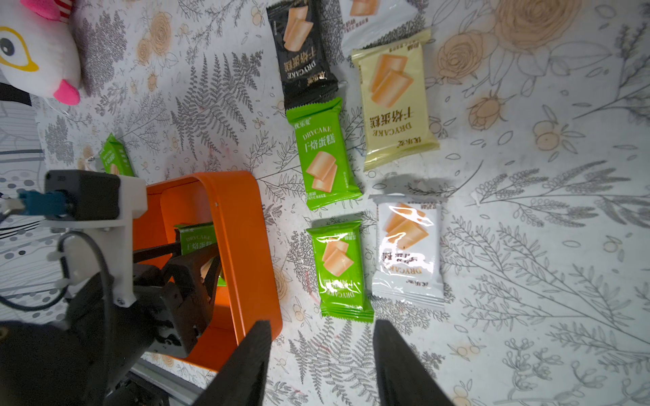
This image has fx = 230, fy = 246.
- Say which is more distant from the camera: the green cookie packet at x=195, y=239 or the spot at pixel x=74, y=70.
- Farther: the spot at pixel x=74, y=70
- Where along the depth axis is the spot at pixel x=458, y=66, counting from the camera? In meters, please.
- 0.152 m or so.
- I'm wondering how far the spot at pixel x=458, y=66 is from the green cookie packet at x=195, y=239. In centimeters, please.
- Straight line: 28.2 cm.
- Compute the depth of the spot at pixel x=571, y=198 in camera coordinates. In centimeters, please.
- 13.7 cm, roughly.
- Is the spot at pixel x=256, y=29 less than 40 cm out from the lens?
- yes
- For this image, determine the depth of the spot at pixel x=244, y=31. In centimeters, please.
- Roughly 22.2 cm from the viewpoint.
